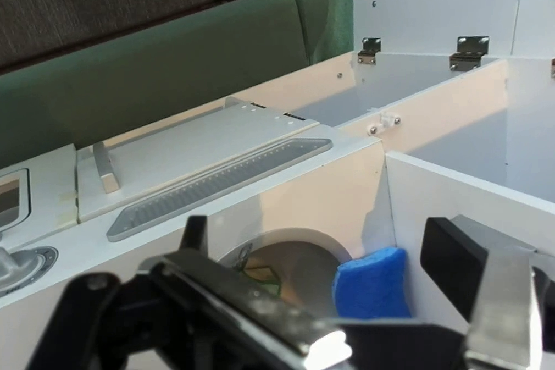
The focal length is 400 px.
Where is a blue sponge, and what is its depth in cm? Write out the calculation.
Position in the image: (367, 285)
Edges: (331, 287), (403, 282)
Span in the image = √((403 - 331)² + (287 - 282)²) = 72 px
Actual span ≈ 6.3 cm
Depth = focal length × actual span / span in the image = 400 × 6.3 / 72 = 35.0 cm
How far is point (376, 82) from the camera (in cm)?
68.8
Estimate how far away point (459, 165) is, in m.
0.486
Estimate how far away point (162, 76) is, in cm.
64.9
